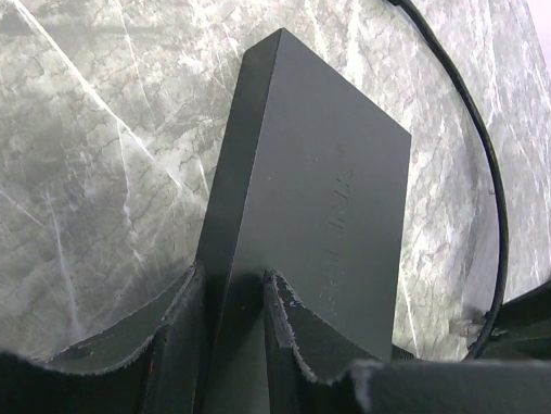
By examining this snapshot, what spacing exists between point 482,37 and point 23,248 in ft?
1.344

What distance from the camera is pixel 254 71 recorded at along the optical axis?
0.586ft

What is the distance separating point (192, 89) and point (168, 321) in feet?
0.354

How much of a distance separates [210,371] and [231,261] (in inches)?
1.43

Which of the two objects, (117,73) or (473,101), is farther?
(473,101)

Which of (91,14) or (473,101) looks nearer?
(91,14)

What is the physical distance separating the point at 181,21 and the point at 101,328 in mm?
123

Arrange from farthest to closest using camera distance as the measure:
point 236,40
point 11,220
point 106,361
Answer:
point 236,40 → point 11,220 → point 106,361

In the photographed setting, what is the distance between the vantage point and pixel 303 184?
17.0 cm

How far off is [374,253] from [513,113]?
313 mm

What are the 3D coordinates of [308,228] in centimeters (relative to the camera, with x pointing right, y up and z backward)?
(1.3, -0.9, -17.0)

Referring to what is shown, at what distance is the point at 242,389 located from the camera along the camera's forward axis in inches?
5.54

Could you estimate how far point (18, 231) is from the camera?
12.1 cm

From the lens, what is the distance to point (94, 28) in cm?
14.7

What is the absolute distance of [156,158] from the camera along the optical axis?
0.156 metres

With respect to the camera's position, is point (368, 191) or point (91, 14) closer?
point (91, 14)

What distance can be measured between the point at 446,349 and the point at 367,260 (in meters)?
0.134

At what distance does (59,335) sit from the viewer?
0.125 m

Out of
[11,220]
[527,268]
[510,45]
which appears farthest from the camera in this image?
[510,45]

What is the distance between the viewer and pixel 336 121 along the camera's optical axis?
0.621 ft

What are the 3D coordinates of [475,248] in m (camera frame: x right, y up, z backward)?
(0.152, -0.032, -0.331)

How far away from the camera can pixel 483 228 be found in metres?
0.344

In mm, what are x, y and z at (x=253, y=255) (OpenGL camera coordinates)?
(-8, -17, -150)
